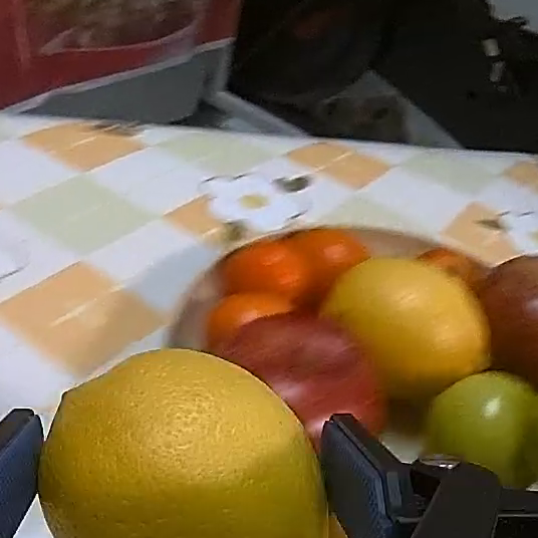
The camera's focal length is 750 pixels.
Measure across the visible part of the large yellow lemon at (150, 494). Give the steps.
Physical size ~ 5.2 cm
Edge pixels: (46, 517), (316, 460)
Size in the image = sqrt((316 - 46)**2 + (517 - 460)**2) = 276 px
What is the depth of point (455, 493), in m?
0.093
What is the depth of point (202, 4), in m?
1.243
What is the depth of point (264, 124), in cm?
140.8
